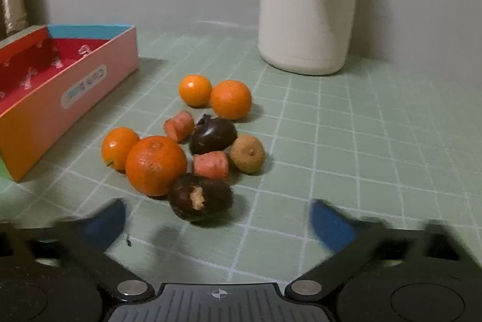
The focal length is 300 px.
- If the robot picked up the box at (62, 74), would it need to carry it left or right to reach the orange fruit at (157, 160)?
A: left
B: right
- B: right
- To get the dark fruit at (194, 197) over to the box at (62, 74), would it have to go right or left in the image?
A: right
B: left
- B: left
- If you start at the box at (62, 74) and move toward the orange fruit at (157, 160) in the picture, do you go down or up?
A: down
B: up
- A: down
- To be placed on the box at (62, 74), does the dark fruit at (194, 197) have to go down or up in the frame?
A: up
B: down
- A: up
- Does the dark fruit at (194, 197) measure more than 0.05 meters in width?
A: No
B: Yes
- A: No
